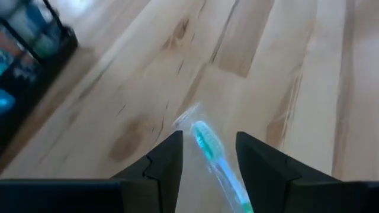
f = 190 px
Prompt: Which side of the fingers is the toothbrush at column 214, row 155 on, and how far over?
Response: 0.008 m right

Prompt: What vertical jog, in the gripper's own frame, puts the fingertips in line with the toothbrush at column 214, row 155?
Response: 0.026 m down

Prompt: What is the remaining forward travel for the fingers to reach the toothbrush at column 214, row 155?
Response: 0.026 m

